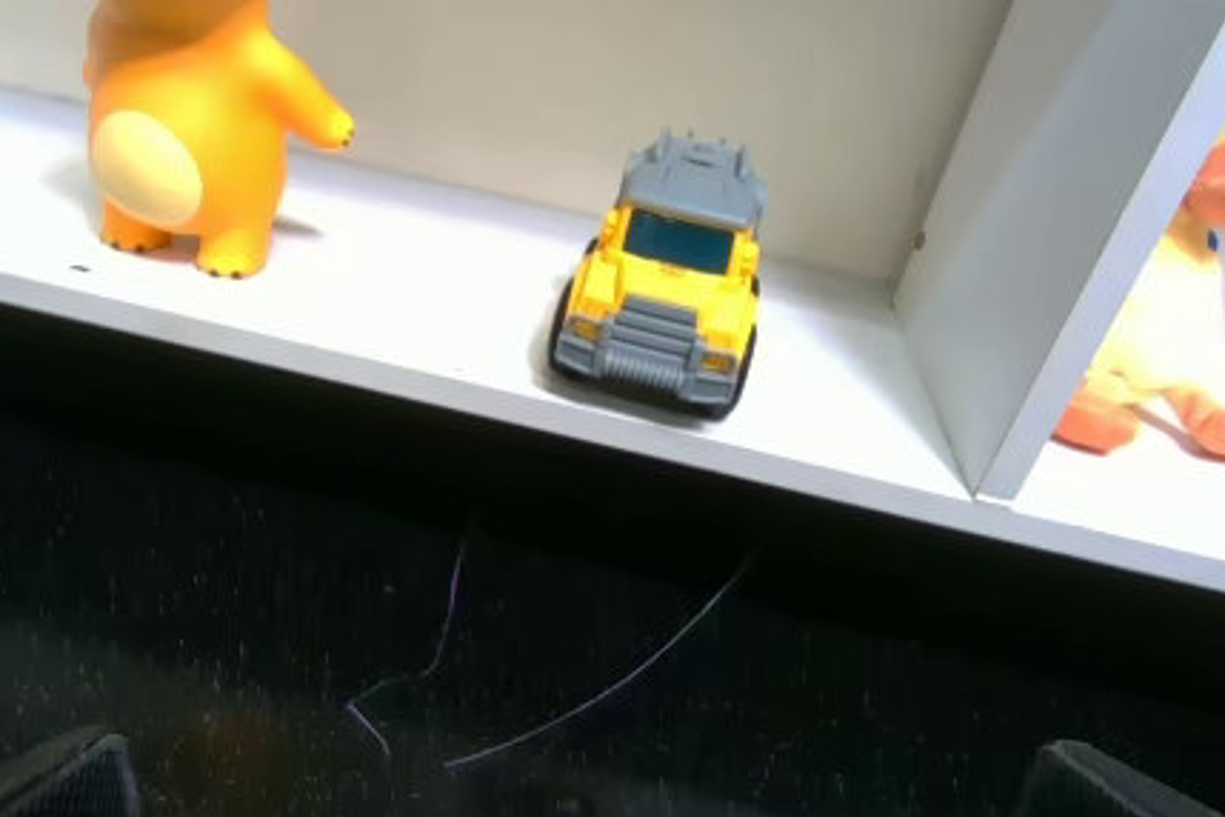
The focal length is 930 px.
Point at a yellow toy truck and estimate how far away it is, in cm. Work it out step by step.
Position in the image: (658, 304)
Edge pixels: (592, 245), (757, 290)
Size in pixels = √((757 − 592)² + (290 − 245)²) = 171 px
Actual size ≈ 5.2 cm
Depth = focal length × actual size ÷ size in pixels = 930 × 5.2 ÷ 171 = 28.3 cm
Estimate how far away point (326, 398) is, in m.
0.457
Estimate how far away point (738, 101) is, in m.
0.412
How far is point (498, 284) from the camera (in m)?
0.367
